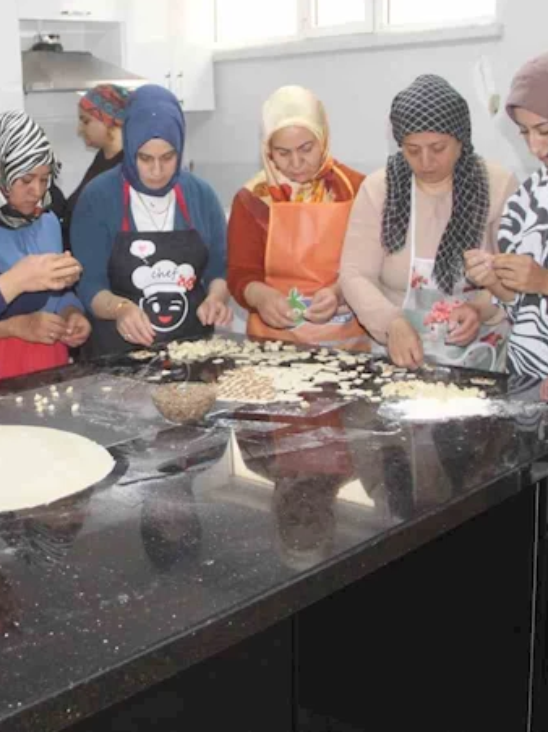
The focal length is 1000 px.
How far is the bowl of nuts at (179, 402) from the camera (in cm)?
183.8
